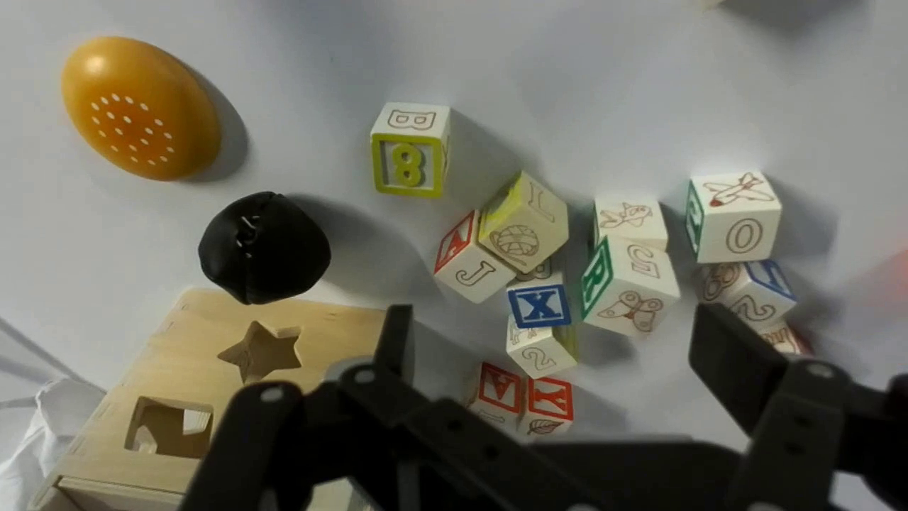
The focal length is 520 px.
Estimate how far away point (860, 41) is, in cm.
20.0
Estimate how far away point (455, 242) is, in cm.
26.6
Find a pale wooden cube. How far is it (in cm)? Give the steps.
Pixel: (733, 215)
Edge pixels: (731, 174), (735, 261)
Apparent size = √((735 − 731)² + (261 − 174)²) = 87 px
Real size ≈ 4.0 cm
Distance = focal length × real size ÷ apparent size = 520 × 4.0 ÷ 87 = 23.9 cm
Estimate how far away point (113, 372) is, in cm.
42.0
